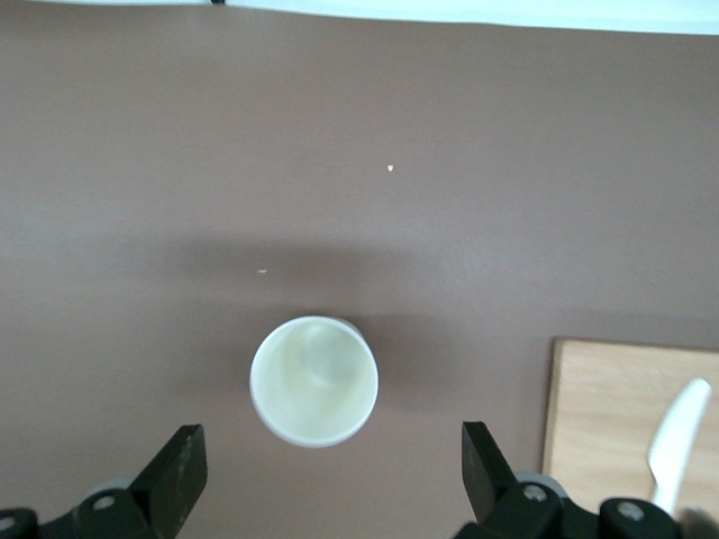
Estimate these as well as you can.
Is the point at (553, 448) out past 20cm from the camera? True or false? Answer: True
how far apart the point at (362, 44) and the point at (433, 372)
A rough figure will do. Answer: 26cm
Quick one: depth of the point at (606, 322)? A rough figure will do. Answer: 32cm
